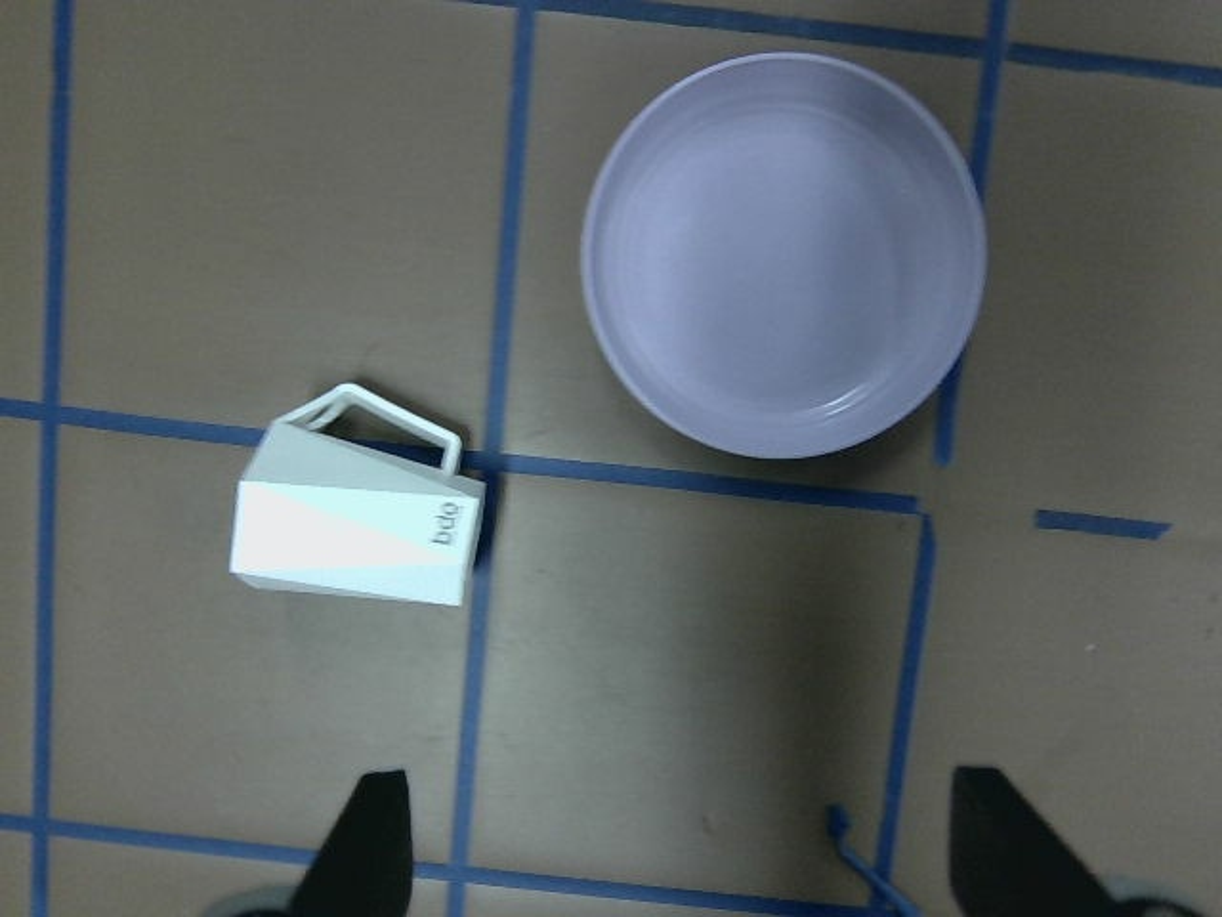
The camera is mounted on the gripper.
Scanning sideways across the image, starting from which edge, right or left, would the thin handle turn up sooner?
left
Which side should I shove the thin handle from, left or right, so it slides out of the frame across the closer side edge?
right
